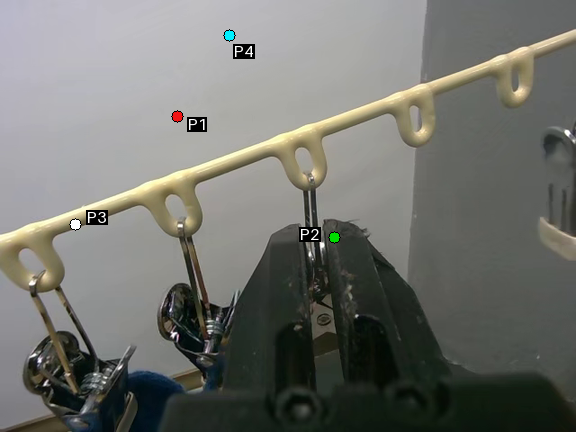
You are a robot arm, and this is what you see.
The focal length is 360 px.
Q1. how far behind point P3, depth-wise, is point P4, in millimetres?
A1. ~589mm

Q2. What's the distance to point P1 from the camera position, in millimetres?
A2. ~724mm

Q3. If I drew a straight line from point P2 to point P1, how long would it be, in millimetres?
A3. ~708mm

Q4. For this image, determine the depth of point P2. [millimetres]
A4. ~90mm

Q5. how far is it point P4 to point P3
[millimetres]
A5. ~689mm

